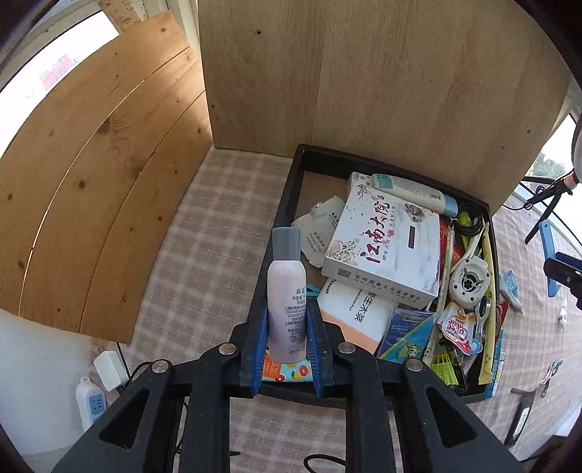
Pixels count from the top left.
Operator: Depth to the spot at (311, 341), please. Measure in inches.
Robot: about 3.6 in
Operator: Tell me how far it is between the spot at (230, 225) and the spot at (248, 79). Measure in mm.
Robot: about 214 mm
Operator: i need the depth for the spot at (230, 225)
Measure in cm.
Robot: about 30.4 cm
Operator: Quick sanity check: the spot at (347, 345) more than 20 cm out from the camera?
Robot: no
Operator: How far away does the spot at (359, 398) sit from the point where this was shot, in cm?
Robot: about 5.2 cm
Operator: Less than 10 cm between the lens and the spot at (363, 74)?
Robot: no
